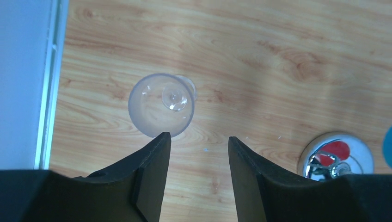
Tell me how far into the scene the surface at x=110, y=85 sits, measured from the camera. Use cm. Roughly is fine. It's 36 cm away.
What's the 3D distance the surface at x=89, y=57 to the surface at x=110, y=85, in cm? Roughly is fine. Just about 6 cm.
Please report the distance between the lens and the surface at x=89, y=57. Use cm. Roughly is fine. I'd say 35 cm.
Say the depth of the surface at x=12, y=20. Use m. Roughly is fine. That's 0.30 m.
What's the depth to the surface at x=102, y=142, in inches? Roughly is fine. Maybe 15 in.
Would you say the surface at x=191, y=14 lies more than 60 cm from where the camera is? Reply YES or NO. NO
